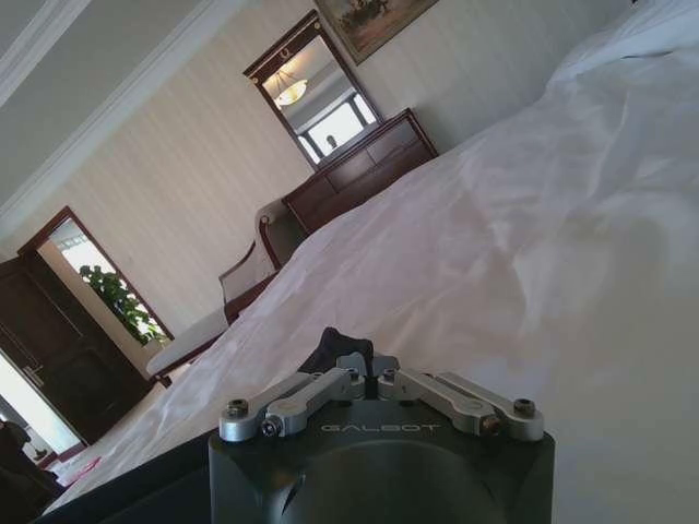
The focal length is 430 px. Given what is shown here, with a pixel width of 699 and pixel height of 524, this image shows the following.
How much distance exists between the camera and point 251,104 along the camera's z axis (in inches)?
140.80

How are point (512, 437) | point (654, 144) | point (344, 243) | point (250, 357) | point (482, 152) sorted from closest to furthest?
point (512, 437)
point (654, 144)
point (250, 357)
point (482, 152)
point (344, 243)

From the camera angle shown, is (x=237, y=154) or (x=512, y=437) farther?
(x=237, y=154)

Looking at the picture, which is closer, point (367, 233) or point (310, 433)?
point (310, 433)

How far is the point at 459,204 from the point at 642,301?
44.4 centimetres

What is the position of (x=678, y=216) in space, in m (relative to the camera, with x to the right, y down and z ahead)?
(0.205, -0.030, 0.260)

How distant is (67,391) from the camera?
4204 mm

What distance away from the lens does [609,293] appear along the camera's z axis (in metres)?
0.25

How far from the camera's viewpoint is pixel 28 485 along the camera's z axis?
283.2 centimetres

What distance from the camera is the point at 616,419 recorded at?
0.582 feet

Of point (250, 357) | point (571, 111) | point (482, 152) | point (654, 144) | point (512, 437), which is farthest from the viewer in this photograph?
point (482, 152)

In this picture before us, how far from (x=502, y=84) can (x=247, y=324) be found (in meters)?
3.02

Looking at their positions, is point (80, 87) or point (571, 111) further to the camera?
point (80, 87)

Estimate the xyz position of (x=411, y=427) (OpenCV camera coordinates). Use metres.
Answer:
(0.019, 0.047, 0.123)

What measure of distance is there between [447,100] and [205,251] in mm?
2546

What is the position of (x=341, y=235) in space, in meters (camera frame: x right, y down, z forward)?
(-0.009, -0.080, 1.118)

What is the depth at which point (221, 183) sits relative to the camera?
3.86 metres

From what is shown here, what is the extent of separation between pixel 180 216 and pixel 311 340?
3.86 metres

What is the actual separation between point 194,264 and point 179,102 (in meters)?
1.50

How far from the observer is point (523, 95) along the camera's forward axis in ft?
10.34

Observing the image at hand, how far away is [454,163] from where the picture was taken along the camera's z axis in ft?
3.50

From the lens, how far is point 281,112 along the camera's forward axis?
11.519 ft

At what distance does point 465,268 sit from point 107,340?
518.2 cm
